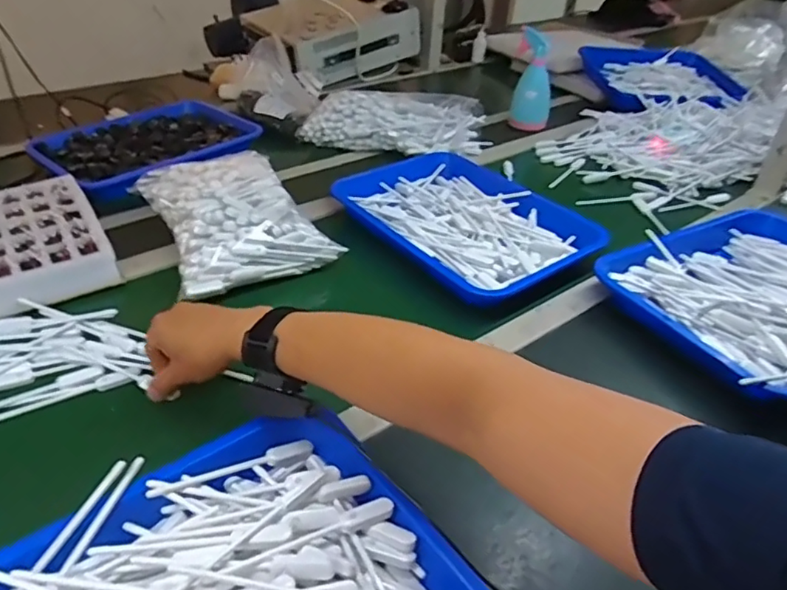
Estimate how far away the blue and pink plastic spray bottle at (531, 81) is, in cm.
124.7
